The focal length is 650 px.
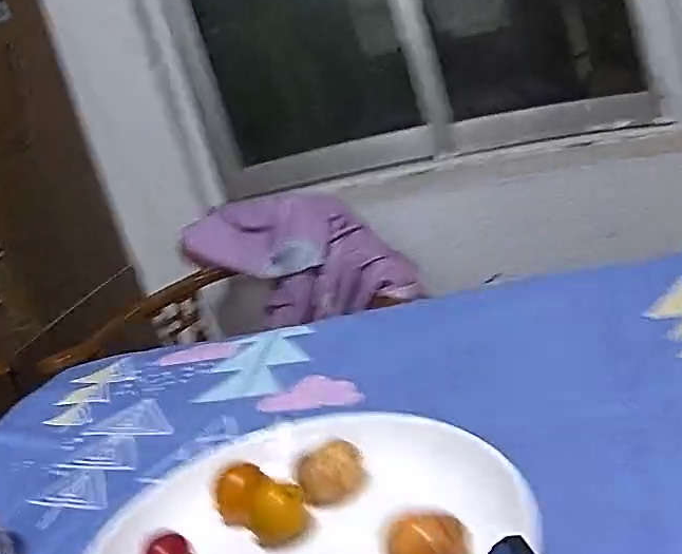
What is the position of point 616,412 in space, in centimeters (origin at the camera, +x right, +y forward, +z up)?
(19.3, 41.7, -8.7)

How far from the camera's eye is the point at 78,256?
1398 mm

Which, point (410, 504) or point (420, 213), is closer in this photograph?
point (410, 504)

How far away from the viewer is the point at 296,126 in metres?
1.587

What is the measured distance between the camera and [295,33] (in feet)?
4.929

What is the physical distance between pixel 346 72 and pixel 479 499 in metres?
1.322

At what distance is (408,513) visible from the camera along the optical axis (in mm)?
306

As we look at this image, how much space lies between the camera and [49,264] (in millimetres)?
1293

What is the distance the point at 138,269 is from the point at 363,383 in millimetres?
1197

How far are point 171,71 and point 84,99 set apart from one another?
0.223 meters

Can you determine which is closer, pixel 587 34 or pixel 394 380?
pixel 394 380

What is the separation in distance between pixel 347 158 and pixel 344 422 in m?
1.204

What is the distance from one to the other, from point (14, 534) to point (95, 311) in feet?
3.327

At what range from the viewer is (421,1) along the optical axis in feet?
4.598

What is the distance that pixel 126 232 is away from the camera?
1.579 metres

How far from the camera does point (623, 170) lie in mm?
1314

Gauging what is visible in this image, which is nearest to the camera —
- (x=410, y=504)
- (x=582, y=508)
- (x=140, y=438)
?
(x=582, y=508)

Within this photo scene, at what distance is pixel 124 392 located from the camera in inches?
25.57

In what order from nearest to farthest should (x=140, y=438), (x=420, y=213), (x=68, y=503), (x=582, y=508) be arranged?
(x=582, y=508) < (x=68, y=503) < (x=140, y=438) < (x=420, y=213)

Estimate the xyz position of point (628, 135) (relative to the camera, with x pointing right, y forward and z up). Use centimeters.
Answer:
(64.2, 132.7, 32.6)

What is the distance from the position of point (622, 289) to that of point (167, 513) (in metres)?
0.446

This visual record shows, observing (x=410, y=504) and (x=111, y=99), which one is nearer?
(x=410, y=504)

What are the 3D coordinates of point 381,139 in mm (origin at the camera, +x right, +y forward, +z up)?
(102, 1537, 329)
